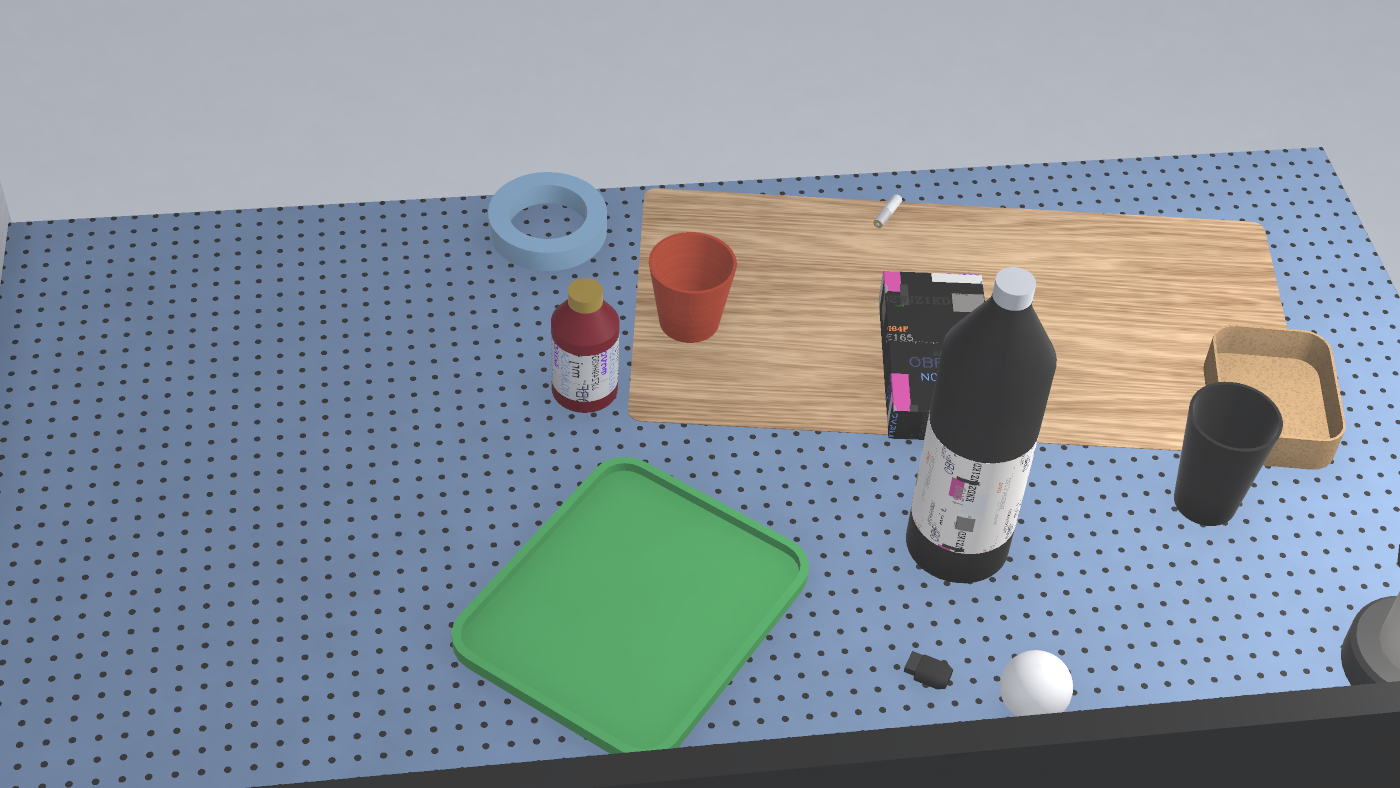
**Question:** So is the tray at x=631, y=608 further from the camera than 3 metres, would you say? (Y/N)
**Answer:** N.

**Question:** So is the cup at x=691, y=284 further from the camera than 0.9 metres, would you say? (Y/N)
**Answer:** Y.

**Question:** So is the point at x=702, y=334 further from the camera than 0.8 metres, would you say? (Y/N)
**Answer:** Y.

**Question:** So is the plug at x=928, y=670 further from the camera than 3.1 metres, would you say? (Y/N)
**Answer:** N.

